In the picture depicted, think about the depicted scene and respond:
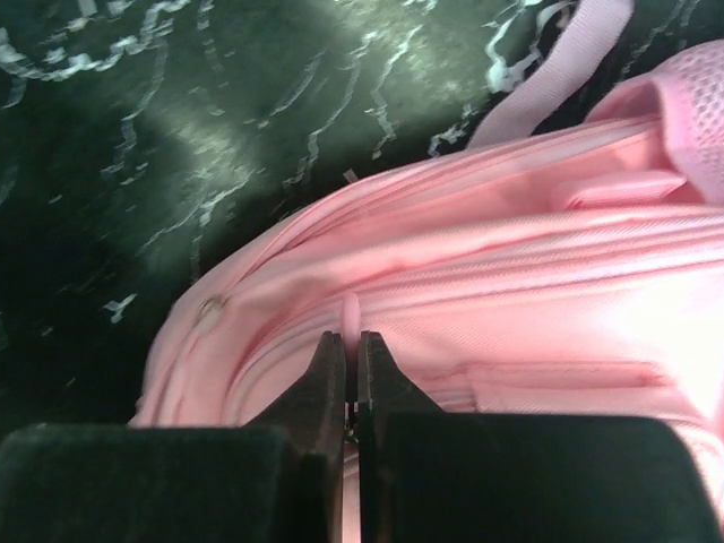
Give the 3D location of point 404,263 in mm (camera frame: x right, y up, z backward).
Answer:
(13, 3, -153)

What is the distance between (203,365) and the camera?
6.49 inches

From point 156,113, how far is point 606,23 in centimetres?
18.0

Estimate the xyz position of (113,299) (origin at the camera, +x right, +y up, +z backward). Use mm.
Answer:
(-112, -13, -220)

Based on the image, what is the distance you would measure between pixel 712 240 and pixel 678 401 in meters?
0.052

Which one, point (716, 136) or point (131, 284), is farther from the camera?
point (131, 284)

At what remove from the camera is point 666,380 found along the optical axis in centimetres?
15.7

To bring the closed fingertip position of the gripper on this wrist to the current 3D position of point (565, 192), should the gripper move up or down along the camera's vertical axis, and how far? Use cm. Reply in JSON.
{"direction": "up", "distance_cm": 4.6}

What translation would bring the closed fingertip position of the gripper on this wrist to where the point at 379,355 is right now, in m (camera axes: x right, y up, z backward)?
(0.006, 0.001, 0.033)

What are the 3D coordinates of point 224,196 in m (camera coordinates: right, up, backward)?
(-0.057, 0.031, -0.205)

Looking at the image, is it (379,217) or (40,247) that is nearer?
(379,217)

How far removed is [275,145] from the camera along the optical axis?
0.651 feet

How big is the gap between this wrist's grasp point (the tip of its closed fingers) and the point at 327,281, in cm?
2.1

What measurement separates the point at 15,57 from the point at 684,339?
0.806ft

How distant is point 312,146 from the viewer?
0.659 ft

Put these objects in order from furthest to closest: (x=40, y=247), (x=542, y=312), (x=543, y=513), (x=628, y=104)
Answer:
(x=40, y=247) → (x=628, y=104) → (x=542, y=312) → (x=543, y=513)

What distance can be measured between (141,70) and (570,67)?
16.8 centimetres

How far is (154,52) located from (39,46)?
3.8cm

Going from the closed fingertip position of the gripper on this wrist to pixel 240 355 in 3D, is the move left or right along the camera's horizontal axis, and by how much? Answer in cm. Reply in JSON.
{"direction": "left", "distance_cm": 3.9}

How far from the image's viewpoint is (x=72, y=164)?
0.190 metres

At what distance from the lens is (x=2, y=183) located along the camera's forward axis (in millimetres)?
189

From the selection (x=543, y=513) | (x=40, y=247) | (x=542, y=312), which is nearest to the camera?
(x=543, y=513)

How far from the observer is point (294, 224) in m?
0.166

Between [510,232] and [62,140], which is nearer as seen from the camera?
[510,232]

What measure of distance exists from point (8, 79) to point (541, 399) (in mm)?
211

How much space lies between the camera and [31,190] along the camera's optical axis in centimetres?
19.2

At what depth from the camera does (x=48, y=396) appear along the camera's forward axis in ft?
0.788
